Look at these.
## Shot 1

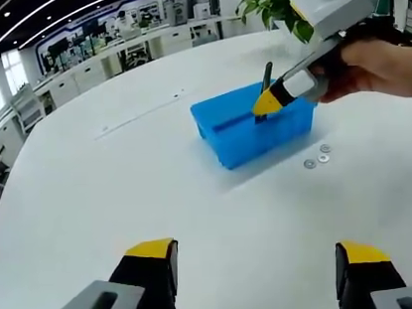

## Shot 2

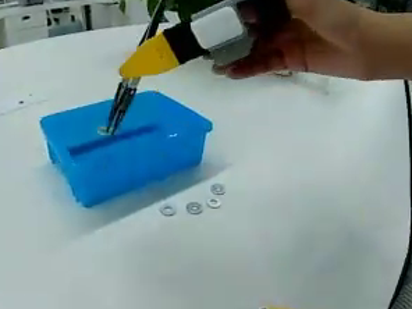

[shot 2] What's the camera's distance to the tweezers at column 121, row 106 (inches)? I'd estimate 9.0 inches.
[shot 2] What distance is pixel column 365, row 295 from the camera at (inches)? The depth is 9.0 inches.
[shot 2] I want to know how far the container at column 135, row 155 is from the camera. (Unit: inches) Looks like 10.8 inches.
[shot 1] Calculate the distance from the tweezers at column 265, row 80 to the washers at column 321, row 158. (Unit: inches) 5.2 inches or so.
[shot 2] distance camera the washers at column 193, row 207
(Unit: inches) Approximately 11.6 inches.
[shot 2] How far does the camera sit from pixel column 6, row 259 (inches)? Looks like 7.8 inches.
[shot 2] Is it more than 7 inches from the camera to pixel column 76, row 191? Yes.
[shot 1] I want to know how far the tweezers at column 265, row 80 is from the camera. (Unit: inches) I'd estimate 9.4 inches.
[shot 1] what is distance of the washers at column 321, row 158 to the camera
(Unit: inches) It's 10.0 inches away.
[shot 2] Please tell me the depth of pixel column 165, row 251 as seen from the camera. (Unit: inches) 9.6 inches or so.
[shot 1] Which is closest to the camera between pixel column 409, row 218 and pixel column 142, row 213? Pixel column 409, row 218 is closer.
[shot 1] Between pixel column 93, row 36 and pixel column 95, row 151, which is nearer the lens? Pixel column 95, row 151 is closer to the camera.
